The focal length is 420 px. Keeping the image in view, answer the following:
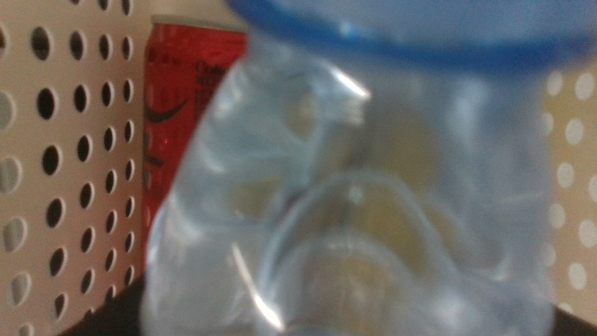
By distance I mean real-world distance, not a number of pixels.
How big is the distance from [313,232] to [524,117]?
5.08 inches

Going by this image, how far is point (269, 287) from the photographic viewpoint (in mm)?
164

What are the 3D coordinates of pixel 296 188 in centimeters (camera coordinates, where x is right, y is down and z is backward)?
(-0.1, 1.0, -20.8)

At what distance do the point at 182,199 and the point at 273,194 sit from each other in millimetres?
43

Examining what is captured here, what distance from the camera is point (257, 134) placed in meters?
0.22

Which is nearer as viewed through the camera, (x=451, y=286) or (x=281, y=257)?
(x=451, y=286)

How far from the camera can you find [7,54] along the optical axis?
0.445ft

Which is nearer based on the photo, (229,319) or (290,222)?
(229,319)

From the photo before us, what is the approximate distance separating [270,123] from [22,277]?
126 millimetres

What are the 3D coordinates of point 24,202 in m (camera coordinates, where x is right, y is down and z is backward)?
(-0.095, 0.012, -0.147)

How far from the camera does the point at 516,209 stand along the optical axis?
0.727 ft

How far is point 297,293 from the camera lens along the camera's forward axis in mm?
165

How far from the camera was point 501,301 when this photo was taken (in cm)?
8.5

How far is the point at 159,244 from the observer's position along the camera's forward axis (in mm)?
206

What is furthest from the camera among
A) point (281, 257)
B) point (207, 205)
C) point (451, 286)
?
point (207, 205)

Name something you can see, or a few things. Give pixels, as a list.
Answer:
- clear water bottle (374, 187)
- red soda can (182, 103)

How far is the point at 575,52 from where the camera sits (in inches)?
8.25
